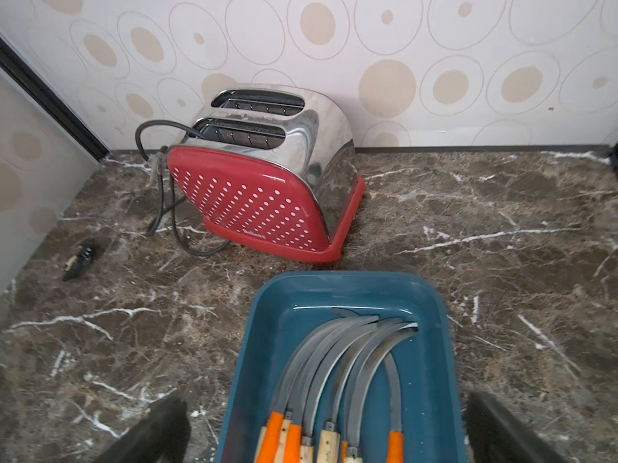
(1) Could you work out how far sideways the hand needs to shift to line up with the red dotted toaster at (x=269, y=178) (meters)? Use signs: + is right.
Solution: -0.073
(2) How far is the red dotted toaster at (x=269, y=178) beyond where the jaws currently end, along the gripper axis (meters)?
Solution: 0.284
